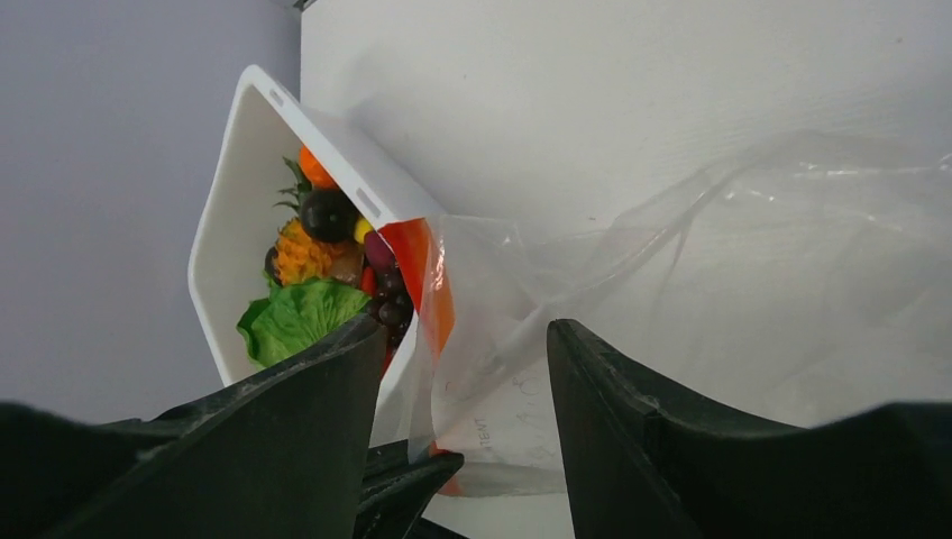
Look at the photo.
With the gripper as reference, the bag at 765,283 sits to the right.
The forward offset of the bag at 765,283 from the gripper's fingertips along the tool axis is 11.0 cm.
